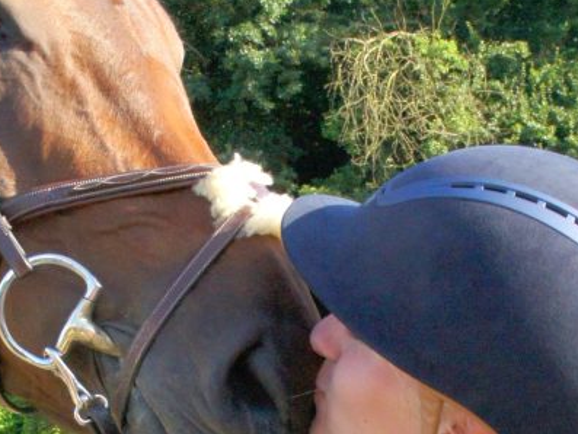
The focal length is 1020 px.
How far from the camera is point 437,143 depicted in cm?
1835

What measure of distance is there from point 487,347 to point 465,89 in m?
18.6

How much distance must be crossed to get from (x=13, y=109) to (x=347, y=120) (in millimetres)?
16749

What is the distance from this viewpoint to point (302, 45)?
66.1 ft

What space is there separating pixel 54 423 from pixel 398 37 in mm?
18043

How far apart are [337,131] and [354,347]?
17.9 metres

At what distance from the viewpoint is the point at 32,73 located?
1872mm

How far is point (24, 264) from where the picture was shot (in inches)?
72.0

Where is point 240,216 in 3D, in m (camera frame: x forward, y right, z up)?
(1.77, -0.08, 0.00)

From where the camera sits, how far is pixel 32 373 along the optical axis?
190 cm

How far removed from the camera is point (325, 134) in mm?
19564

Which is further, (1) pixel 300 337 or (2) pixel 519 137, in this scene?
(2) pixel 519 137

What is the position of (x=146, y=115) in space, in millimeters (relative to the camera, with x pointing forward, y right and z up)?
(1897, -265, 188)

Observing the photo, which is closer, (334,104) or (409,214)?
(409,214)

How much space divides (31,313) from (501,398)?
90cm

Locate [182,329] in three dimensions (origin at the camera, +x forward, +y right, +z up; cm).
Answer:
(171, -18, -19)

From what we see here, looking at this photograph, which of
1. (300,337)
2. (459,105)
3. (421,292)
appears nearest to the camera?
(421,292)

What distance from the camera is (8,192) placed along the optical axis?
1.87m

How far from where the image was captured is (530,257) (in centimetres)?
132

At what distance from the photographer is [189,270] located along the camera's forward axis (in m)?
1.73

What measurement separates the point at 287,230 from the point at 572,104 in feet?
65.9

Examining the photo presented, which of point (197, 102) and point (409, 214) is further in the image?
point (197, 102)

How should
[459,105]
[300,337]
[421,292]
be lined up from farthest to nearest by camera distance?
[459,105] > [300,337] > [421,292]
